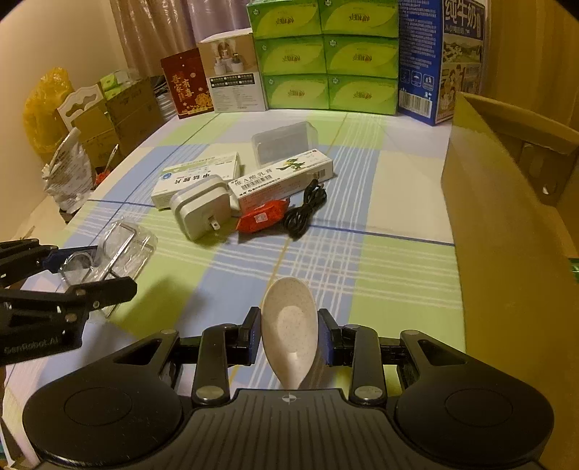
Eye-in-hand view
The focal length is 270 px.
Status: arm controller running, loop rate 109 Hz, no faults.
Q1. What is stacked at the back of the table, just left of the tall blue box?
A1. It is a stack of green boxes.

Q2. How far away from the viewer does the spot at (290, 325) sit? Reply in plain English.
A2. 14.3 centimeters, roughly.

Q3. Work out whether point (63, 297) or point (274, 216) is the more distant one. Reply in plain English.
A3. Point (274, 216) lies farther out.

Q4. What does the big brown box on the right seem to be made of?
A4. Cardboard

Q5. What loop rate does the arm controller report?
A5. 109 Hz

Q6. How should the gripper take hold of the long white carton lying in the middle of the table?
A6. Grip it gently across its narrow width so the carton doesn't get crushed.

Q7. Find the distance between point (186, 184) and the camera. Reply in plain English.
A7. That's 33.5 centimeters.

